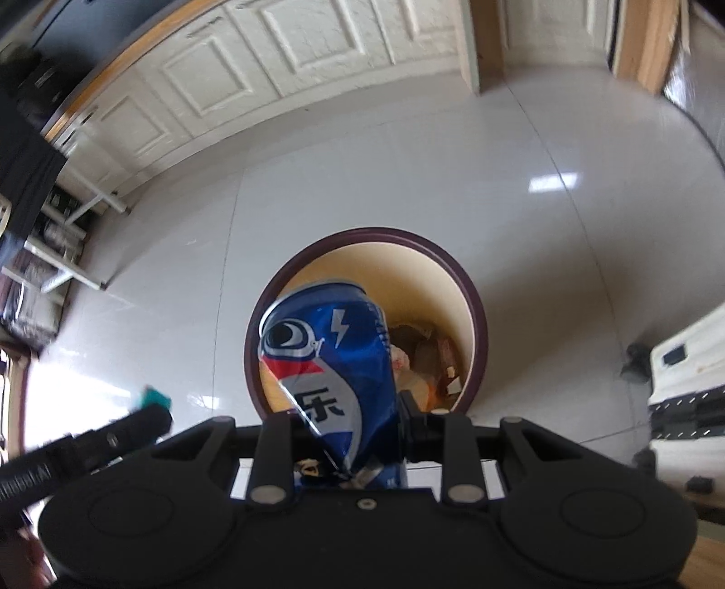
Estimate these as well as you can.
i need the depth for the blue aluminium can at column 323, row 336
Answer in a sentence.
In camera coordinates, the blue aluminium can at column 323, row 336 has a depth of 10.2cm.
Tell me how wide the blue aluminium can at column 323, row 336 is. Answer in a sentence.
For the blue aluminium can at column 323, row 336, the width is 3.4cm.
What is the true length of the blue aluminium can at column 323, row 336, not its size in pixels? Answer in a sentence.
In the real world, the longest dimension of the blue aluminium can at column 323, row 336 is about 6.0cm.
